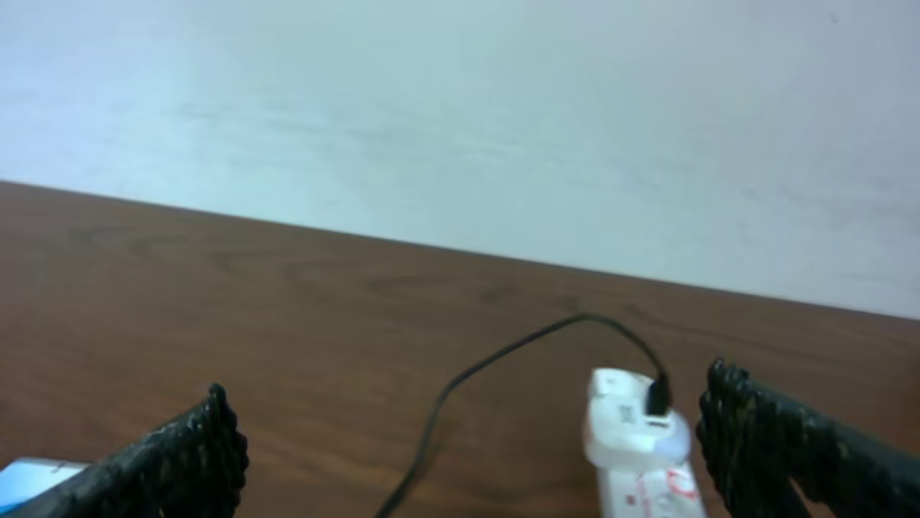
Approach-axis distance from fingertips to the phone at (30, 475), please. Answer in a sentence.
In the pointing direction, the distance still to close between the jaws and the phone at (30, 475) is 15.5 cm.
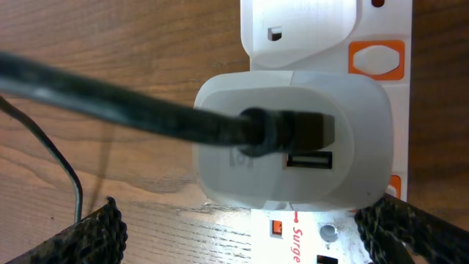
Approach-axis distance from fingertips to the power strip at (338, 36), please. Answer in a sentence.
In the pointing direction, the distance still to close between the jaws and the power strip at (338, 36) is 3.0 cm.
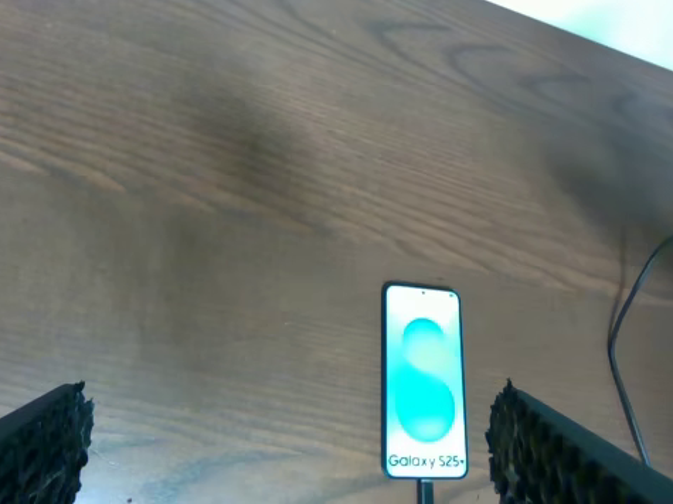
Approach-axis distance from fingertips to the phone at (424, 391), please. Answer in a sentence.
In the pointing direction, the distance still to close between the jaws and the phone at (424, 391) is 22.5 cm.
